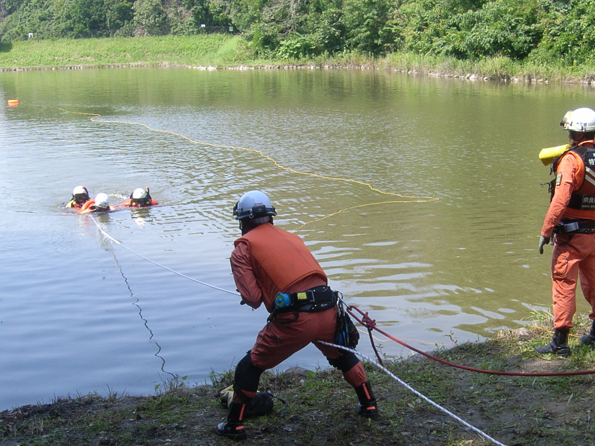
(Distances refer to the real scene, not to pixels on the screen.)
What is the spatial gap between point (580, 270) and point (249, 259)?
3336 millimetres

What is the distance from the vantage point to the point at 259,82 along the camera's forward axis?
4673 centimetres

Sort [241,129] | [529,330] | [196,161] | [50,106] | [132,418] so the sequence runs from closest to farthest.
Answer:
[132,418] < [529,330] < [196,161] < [241,129] < [50,106]

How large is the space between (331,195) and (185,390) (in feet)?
32.1

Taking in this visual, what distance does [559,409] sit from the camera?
5946 millimetres

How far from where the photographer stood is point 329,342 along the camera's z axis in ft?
18.8

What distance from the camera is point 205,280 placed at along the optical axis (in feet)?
38.4

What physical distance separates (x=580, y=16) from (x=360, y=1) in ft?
65.1

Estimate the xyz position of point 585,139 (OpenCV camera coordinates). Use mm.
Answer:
(2621, -762, 7132)

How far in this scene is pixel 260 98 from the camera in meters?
36.3

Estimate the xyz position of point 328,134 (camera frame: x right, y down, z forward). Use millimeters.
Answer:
(964, -2659, 24251)

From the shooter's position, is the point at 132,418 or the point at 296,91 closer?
the point at 132,418

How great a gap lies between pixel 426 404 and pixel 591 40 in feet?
126

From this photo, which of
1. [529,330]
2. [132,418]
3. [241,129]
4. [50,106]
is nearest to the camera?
[132,418]

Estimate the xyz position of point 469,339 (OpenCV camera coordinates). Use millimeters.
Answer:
(1909, 1292, 8662)

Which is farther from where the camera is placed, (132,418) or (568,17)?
(568,17)

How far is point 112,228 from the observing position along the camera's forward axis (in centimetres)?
1505

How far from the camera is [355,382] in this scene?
230 inches

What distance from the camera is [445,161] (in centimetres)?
1915

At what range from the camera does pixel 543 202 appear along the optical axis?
14.7m

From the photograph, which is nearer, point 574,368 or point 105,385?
point 574,368

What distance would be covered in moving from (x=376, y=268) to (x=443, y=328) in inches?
103

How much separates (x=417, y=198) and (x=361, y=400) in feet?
33.4
